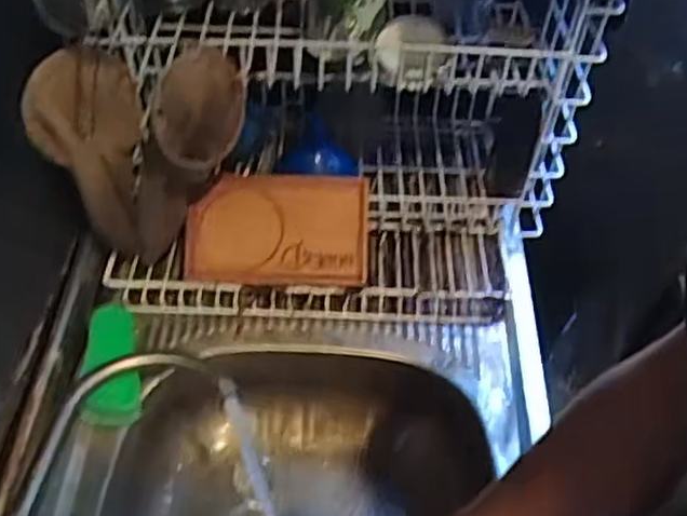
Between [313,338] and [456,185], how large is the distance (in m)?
0.292

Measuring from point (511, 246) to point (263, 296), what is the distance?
30.9 cm

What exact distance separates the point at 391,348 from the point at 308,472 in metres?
0.170

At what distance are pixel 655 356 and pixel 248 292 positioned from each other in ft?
1.509

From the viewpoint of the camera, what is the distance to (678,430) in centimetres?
43.1

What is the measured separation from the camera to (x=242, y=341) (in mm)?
774

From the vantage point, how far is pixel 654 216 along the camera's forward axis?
1054 mm

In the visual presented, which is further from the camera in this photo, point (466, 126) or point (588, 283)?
point (588, 283)

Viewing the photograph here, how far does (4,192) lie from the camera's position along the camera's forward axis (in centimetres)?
63.8

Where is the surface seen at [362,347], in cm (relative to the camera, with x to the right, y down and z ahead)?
(2.1, 9.8, 78.2)

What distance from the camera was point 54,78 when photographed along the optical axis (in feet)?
2.023

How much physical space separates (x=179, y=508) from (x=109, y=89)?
43.5cm

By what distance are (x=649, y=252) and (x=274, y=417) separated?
2.092 ft

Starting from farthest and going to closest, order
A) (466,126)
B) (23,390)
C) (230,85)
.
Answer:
(466,126), (230,85), (23,390)

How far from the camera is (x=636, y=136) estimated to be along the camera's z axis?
3.326ft

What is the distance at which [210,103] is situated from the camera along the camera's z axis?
686 millimetres

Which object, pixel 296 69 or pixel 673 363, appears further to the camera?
pixel 296 69

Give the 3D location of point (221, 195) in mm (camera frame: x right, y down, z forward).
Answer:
(-132, -67, 773)

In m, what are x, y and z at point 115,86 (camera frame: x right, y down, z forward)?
(-0.211, -0.158, 0.660)

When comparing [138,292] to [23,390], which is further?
[138,292]

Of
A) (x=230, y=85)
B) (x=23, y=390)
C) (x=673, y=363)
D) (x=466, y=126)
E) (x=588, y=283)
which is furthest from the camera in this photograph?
(x=588, y=283)

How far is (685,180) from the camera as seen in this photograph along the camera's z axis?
1068mm

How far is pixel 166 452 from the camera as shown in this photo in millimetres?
771
